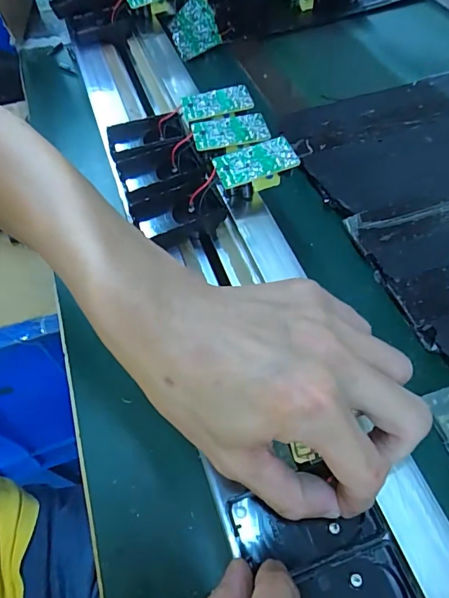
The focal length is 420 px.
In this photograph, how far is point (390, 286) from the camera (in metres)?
0.363

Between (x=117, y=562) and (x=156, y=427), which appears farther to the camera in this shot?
(x=156, y=427)

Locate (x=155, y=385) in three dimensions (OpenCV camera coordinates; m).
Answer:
(-0.031, 0.039, 0.189)

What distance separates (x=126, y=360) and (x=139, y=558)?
0.160 metres

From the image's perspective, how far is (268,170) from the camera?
0.333 meters

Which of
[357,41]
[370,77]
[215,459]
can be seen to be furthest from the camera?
[357,41]

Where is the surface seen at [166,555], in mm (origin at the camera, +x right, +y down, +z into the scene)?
(-38, 167, 274)

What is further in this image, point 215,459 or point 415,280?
point 415,280

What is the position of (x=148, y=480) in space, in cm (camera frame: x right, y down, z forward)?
(-5.4, 12.9, 29.9)

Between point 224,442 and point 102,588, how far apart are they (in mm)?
166

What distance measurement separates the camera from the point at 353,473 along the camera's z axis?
0.570ft

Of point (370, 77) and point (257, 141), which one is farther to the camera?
point (370, 77)

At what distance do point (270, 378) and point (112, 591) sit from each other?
0.203 m

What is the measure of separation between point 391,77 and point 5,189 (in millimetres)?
509

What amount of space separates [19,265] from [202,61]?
1.271ft

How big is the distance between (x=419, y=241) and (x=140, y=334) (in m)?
0.302

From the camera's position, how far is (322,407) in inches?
6.32

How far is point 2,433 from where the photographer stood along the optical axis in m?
0.549

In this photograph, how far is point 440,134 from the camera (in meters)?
0.468

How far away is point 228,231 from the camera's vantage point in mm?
349

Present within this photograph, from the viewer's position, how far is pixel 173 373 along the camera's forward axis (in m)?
0.181

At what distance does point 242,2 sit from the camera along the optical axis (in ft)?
1.918

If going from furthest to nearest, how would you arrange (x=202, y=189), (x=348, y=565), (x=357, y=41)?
(x=357, y=41), (x=202, y=189), (x=348, y=565)
